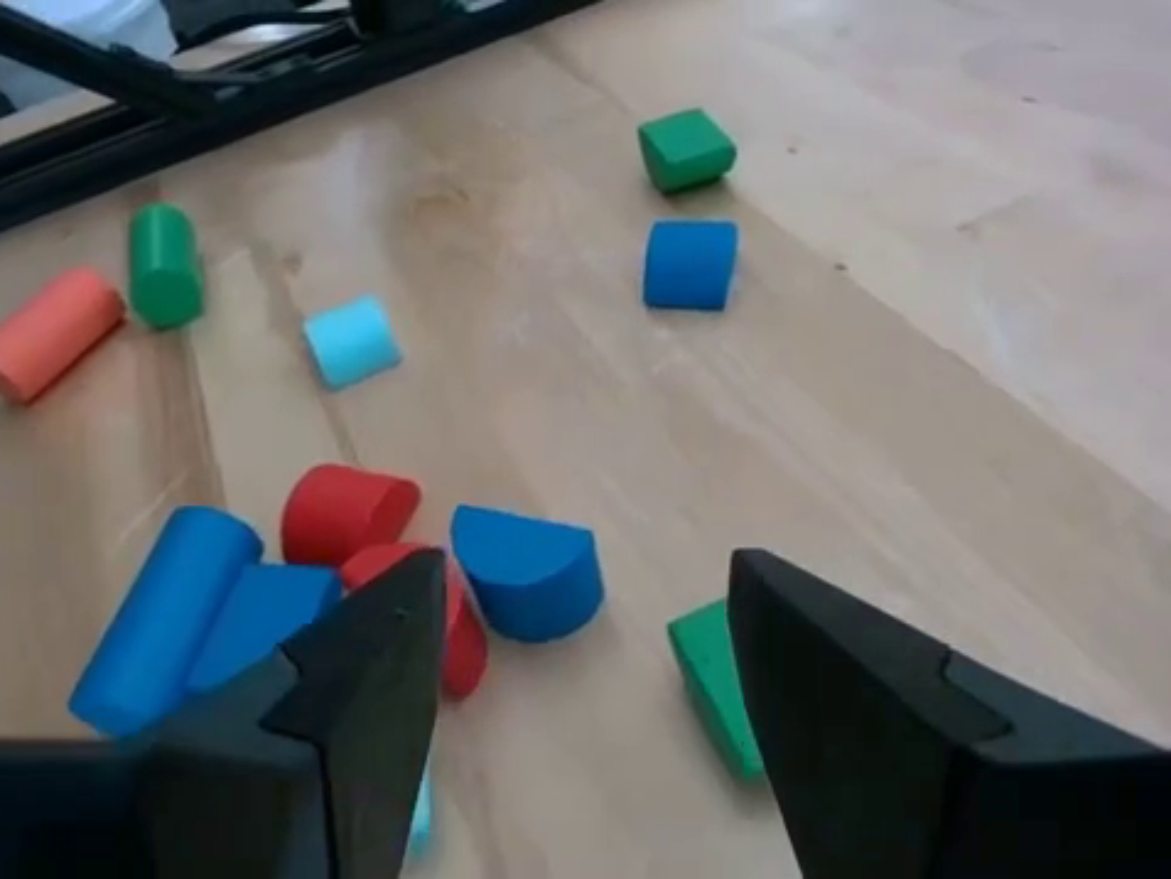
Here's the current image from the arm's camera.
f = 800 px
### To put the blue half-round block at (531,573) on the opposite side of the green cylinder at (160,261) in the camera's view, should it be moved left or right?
left

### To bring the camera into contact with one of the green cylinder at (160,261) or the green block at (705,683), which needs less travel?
the green block

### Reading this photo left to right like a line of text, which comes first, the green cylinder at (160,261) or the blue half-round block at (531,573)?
the green cylinder

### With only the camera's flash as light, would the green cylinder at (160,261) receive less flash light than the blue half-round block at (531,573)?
yes

